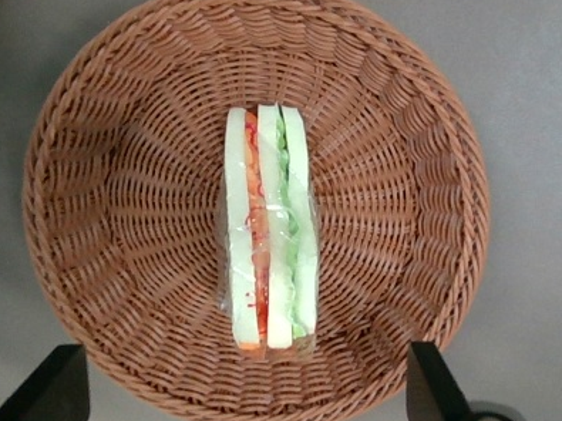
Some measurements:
Input: If this photo were printed on thin paper and viewed from the front, which side would the basket at (123, 174) be on, left or right?
Output: left
Input: Assuming x increases rightward, does the basket at (123, 174) have a smaller x-coordinate than the image's centre pixel?
Output: yes
